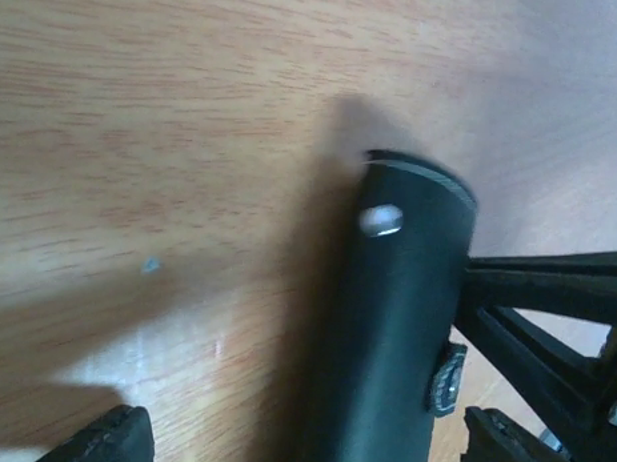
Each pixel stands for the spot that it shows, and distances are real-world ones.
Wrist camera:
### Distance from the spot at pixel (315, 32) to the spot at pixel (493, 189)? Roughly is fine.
5in.

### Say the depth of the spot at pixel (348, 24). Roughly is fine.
5in.

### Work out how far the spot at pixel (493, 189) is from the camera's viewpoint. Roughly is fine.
8in.

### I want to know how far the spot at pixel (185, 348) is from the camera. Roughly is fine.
4in.

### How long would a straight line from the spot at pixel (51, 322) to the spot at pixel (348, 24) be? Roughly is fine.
4in.

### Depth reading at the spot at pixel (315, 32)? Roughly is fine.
5in.

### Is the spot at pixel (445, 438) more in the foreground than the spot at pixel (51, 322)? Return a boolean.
False

